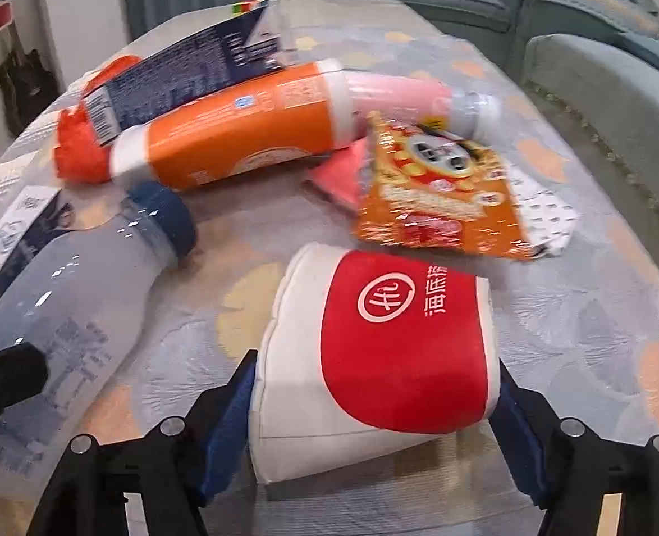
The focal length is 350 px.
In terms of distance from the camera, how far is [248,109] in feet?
0.463

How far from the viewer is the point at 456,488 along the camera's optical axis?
9.9 cm

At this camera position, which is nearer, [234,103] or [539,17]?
[234,103]

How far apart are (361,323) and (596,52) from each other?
108.3 cm

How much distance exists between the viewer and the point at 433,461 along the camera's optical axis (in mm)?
107

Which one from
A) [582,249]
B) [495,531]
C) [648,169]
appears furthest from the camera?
[648,169]

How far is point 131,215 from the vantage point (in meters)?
0.122

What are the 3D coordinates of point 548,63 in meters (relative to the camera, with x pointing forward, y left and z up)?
(0.789, -0.664, 0.658)

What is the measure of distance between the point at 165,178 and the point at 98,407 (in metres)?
0.109

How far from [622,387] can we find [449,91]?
0.205m

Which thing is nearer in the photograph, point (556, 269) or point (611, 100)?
point (556, 269)

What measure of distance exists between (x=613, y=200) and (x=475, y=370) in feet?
2.971

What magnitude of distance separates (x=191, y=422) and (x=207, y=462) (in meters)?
0.013

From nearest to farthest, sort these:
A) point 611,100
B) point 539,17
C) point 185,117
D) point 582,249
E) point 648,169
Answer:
point 185,117, point 582,249, point 648,169, point 611,100, point 539,17

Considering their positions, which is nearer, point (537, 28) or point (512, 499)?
point (512, 499)

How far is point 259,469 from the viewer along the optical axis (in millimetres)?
92

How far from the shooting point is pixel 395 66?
340mm

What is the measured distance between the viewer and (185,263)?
0.549 feet

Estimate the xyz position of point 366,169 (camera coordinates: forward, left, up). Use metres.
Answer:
(0.166, -0.017, 0.049)

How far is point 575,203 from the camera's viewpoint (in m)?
0.195

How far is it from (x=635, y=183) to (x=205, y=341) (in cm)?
91.1

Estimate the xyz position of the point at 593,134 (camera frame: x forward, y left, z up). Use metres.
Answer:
(0.684, -0.698, 0.373)

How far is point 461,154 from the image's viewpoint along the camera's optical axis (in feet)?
0.594
